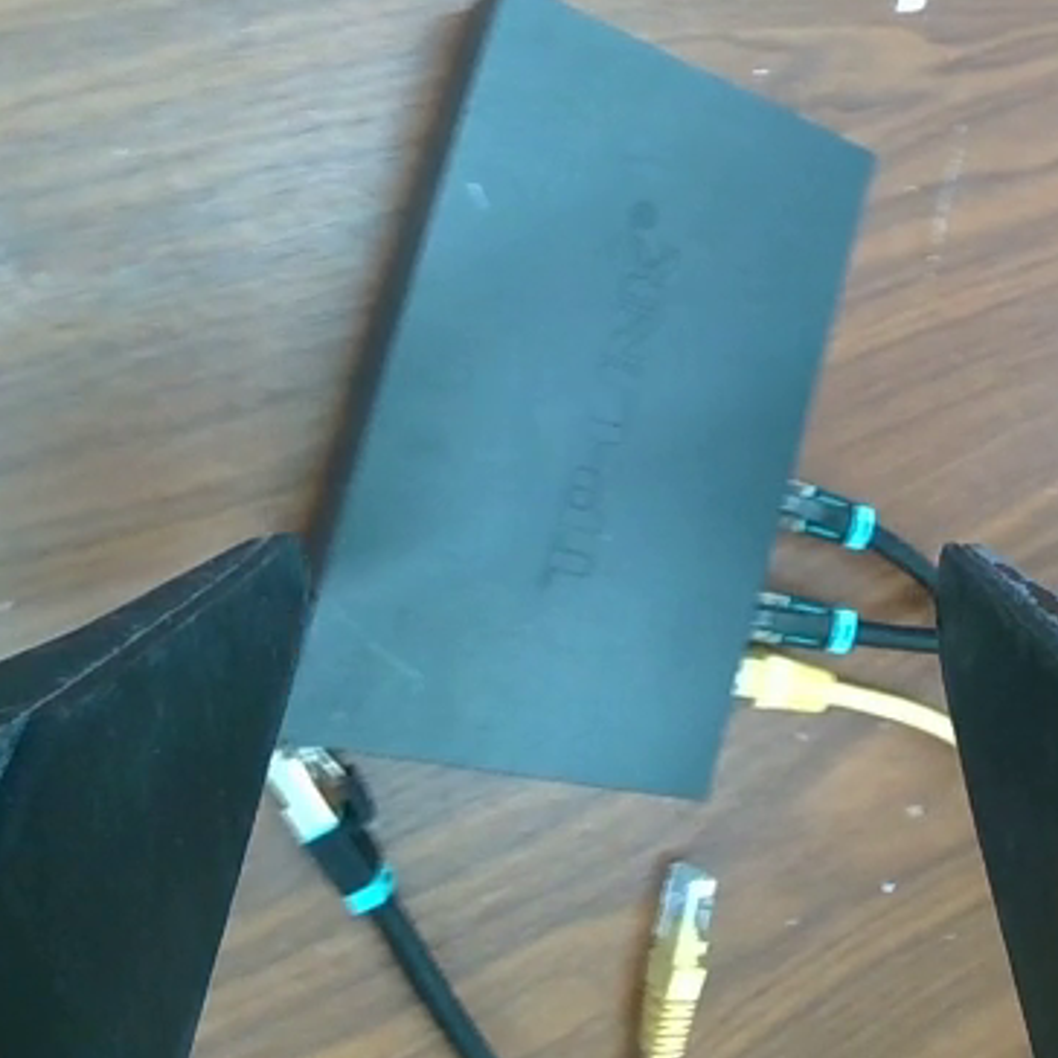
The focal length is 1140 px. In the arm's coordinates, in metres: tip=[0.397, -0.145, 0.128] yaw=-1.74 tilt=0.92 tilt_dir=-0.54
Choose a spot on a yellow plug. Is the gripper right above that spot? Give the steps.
Yellow plug: at (681, 928)
Going straight down, the gripper lands at: (441, 496)
Offset right in the image ≈ 0.065 m
Offset up in the image ≈ -0.111 m
Image right, in the arm's axes = (cos(yaw), sin(yaw)) = (cos(-1.74), sin(-1.74)) = (-0.168, -0.986)
Image up, in the arm's axes = (-sin(yaw), cos(yaw)) = (0.986, -0.168)
Move = offset right · image right + offset up · image up = 0.065 · (-0.168, -0.986) + (-0.111) · (0.986, -0.168) = (-0.120, -0.045) m
New position = tip + move = (0.397, -0.145) + (-0.120, -0.045) = (0.277, -0.190) m
Length of the move = √((-0.120)² + (-0.045)²) = 0.128 m
Lined up (within 0.02 m)? 0.128 ≥ 0.02, so no
